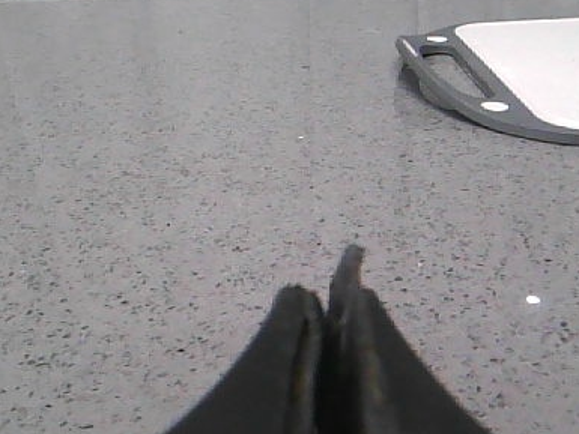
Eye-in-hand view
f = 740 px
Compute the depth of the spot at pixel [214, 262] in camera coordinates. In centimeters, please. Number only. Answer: 29.3
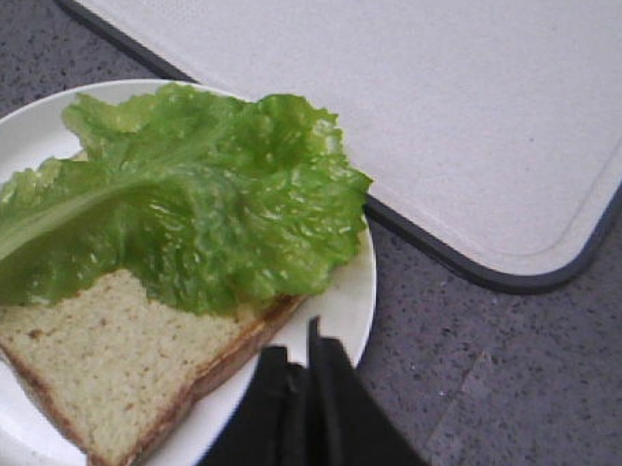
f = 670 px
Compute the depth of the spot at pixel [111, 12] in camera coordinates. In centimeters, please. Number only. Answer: 34.4
